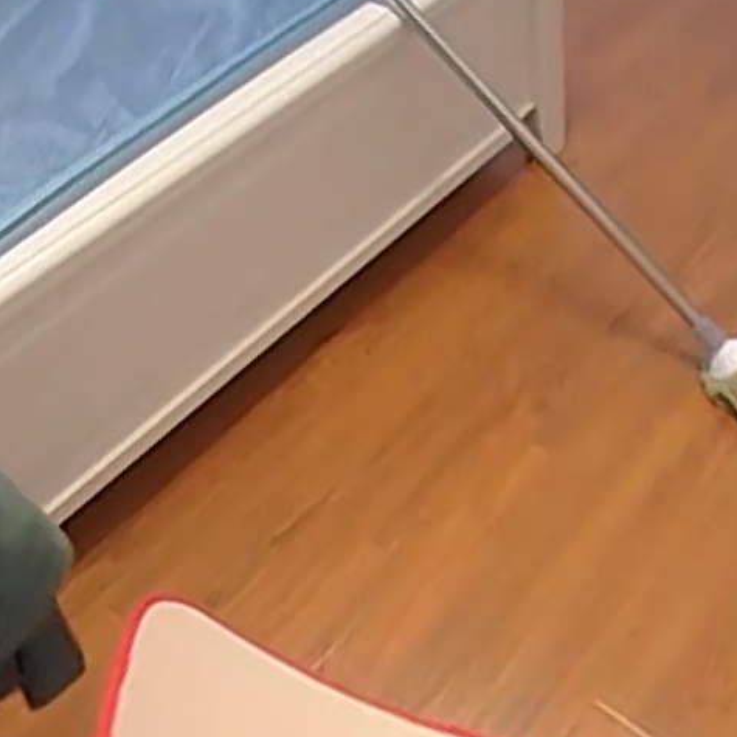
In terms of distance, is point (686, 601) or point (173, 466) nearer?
point (686, 601)

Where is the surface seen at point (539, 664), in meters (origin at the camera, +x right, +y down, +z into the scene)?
(0.209, 0.357, 1.436)

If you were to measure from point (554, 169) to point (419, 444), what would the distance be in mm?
429

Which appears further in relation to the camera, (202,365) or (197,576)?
(202,365)

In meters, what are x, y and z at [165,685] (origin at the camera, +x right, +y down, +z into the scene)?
(-0.196, 0.306, 1.198)

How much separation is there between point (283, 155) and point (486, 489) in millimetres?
552

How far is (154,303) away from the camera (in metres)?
1.734

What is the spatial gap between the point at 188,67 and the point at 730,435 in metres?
0.854

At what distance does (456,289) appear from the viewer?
167.9cm

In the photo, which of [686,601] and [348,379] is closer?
[686,601]

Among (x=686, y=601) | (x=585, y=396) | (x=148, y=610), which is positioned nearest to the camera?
(x=148, y=610)

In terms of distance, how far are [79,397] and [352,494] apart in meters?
0.446

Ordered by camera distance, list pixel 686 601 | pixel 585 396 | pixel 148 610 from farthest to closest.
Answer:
pixel 585 396 → pixel 686 601 → pixel 148 610

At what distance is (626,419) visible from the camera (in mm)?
1565

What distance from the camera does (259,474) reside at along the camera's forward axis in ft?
5.360

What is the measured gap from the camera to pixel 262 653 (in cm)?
129.5

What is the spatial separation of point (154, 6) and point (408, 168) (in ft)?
1.368

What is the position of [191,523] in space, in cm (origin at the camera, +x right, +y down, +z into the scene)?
(-23.3, 20.4, 160.9)

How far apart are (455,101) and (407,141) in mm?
91

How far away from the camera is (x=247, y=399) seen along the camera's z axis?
5.609 feet

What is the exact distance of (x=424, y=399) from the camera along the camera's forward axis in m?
1.630

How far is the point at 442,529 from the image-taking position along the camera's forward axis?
61.37 inches

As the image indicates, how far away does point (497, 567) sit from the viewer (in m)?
1.518
